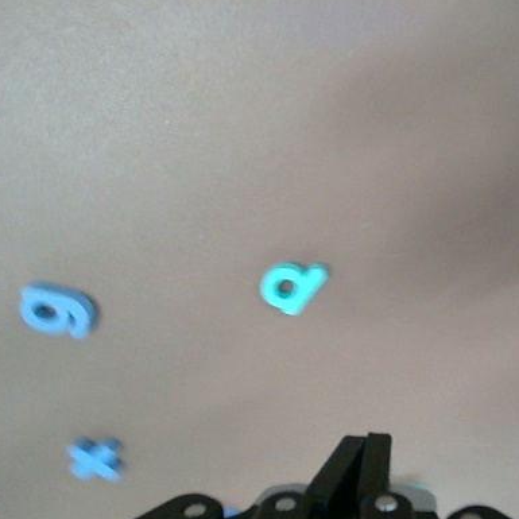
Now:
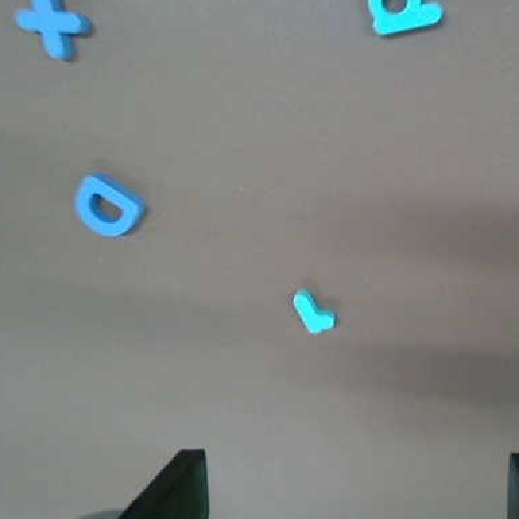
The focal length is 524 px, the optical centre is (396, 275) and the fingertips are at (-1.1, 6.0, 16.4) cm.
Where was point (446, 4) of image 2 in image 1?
[322, 259]
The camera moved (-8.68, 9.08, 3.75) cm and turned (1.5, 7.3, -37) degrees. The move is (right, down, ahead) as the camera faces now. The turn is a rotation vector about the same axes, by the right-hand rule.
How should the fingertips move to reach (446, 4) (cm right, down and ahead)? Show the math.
Match in image 1: (322, 259)
Lens distortion: small
Corrected for the turn = (322, 259) rotated by (-1.5, -7.3, 37) degrees = (278, 208)
Parallax in y = 208 - 4 = 204 px
Pixels from centre = 208 - 275 = -67 px
Depth = (focal length * move down - pixels from centre * move ahead) / parallax = (524 * 9.08 - (-67) * 3.75) / 204 = (4757.92 - (-251.25)) / 204 = 5009.17 / 204 = 24.6 cm
Right of the camera: about 2.4 cm
Down from the camera: about -12.9 cm
Offset = (right, down, depth) - fingertips = (2.4, -12.9, 24.6) - (-1.1, 6.0, 16.4) = (3.5, -18.9, 8.2) cm
Would the fingertips close on that exact spot? no
